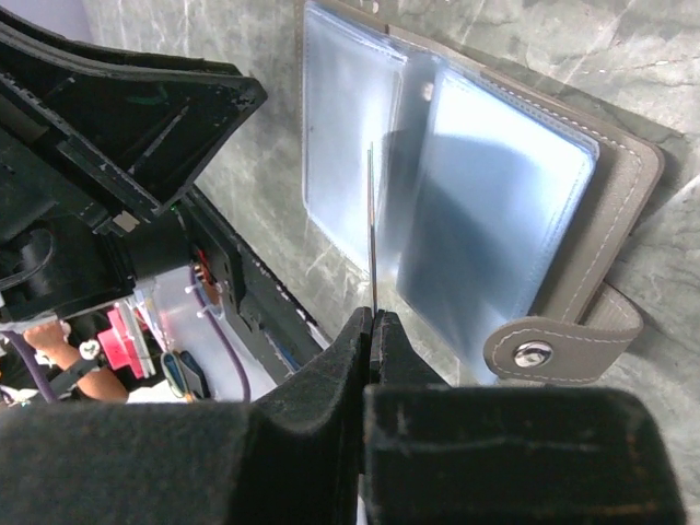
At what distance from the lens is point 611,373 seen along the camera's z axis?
138 millimetres

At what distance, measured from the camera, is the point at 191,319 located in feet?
2.132

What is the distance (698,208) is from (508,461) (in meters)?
0.104

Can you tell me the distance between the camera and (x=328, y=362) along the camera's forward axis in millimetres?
101

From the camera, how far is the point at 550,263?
12.5 centimetres

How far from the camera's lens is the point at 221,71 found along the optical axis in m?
0.252

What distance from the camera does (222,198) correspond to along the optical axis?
386 millimetres

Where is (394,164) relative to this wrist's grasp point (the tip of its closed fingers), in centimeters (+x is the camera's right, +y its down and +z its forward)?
(0.7, -5.3, 1.9)

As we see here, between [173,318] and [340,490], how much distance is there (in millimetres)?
756

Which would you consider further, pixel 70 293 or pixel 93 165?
pixel 70 293

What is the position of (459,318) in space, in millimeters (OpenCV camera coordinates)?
(39, 20, 165)

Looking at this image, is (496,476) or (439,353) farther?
(439,353)

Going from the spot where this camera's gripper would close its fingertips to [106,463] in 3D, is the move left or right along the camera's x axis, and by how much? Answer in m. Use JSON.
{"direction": "left", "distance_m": 0.025}

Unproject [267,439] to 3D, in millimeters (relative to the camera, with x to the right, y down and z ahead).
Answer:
(-7, 14, 39)

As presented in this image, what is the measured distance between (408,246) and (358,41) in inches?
2.93

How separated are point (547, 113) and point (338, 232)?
0.117 metres

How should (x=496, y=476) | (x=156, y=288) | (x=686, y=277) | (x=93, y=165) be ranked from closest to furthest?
(x=496, y=476) < (x=686, y=277) < (x=93, y=165) < (x=156, y=288)

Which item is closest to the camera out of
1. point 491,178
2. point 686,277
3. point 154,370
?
point 686,277

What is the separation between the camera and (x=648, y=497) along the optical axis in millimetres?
28

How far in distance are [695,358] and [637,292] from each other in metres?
0.022

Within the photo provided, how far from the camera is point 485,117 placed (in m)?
0.130

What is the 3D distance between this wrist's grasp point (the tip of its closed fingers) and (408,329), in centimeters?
8.0

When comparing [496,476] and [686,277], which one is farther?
[686,277]

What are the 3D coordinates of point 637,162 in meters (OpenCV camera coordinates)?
(0.067, -0.023, 0.104)

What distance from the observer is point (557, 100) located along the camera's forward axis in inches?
4.75

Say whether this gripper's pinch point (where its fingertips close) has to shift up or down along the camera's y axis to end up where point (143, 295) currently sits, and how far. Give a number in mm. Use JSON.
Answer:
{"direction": "down", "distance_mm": 49}

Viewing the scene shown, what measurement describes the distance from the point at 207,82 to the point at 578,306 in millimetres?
192
